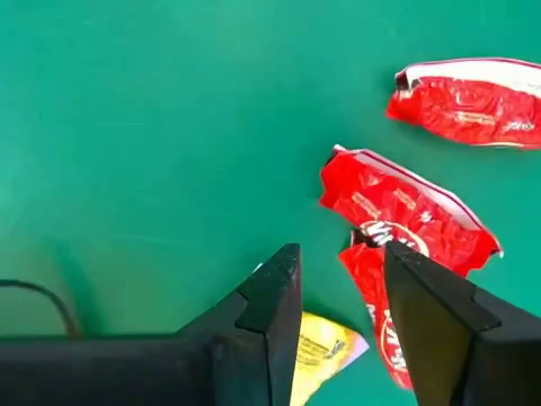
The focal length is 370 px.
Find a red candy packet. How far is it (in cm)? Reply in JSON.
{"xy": [482, 100], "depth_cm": 14.9}
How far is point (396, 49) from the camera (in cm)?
15.8
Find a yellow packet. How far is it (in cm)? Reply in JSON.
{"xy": [333, 345], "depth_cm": 17.4}
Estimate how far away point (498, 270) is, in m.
0.18
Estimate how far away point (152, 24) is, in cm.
15.0
